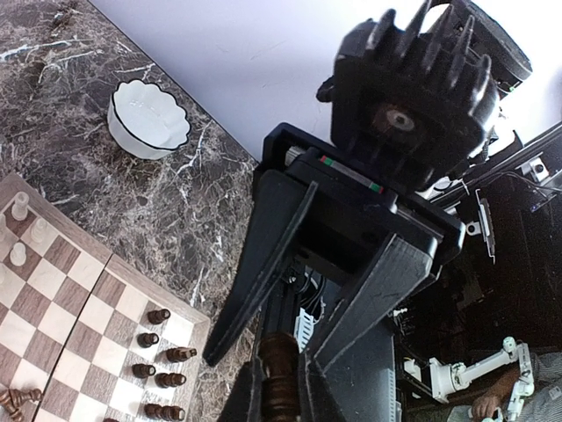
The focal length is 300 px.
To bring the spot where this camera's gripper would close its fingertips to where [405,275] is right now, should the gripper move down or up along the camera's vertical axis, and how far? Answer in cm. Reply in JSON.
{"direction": "up", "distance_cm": 3.0}

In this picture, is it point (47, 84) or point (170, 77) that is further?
point (170, 77)

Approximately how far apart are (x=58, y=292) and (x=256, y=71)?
21.71 inches

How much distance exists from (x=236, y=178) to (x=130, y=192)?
23.9 centimetres

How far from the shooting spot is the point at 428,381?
0.826 metres

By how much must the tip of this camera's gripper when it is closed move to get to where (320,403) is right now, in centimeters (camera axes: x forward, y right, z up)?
(-2.9, 0.9, 0.7)

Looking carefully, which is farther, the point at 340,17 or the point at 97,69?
the point at 340,17

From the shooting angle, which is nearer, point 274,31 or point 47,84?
point 47,84

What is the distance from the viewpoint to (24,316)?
186 millimetres

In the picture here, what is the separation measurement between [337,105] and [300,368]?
0.254ft

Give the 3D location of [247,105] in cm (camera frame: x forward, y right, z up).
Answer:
(64.6, -5.9, 23.7)

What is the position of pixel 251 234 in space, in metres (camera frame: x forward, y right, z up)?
(0.116, -0.008, -0.008)

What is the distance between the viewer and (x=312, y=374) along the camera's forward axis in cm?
7.7

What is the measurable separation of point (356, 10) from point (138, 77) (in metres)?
0.440

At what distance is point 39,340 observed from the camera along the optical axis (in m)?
0.188

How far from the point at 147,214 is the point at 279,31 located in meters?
0.440

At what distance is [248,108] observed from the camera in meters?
0.649

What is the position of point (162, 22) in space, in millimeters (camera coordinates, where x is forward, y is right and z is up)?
(534, -242, 411)

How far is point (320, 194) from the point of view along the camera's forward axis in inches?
4.84

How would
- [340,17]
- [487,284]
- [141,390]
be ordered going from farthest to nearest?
[487,284] → [340,17] → [141,390]

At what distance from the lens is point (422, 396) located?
0.768 m

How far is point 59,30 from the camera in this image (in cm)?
36.4

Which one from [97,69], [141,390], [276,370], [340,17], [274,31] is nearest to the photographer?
[276,370]

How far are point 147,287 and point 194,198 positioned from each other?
0.626 feet

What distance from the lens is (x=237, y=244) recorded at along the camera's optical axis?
487mm

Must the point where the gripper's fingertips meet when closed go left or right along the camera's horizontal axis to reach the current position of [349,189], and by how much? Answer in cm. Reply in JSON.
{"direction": "right", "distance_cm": 3.0}

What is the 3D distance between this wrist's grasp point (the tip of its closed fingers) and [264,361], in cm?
0.7
